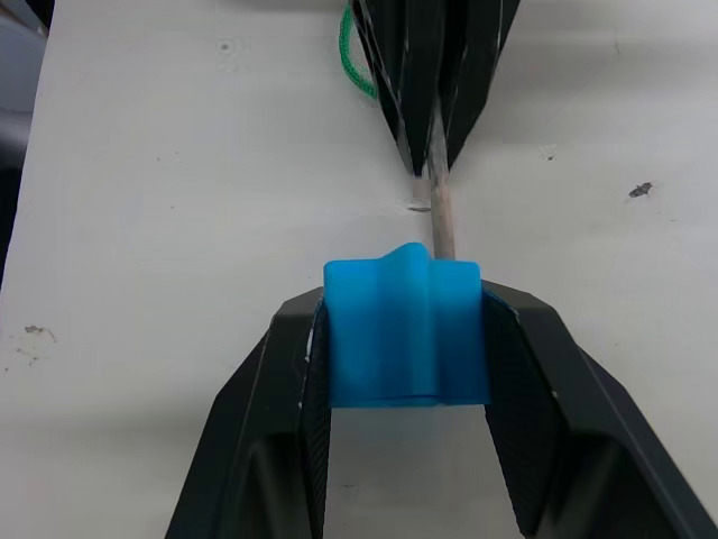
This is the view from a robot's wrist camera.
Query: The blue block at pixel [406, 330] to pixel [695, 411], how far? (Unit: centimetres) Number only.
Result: 7.7
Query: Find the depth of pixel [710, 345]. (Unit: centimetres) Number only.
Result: 10.6
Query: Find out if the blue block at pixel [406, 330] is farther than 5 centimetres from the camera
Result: Yes.
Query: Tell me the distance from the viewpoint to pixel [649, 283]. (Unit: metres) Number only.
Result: 0.111
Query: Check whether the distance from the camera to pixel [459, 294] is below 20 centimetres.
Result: Yes.
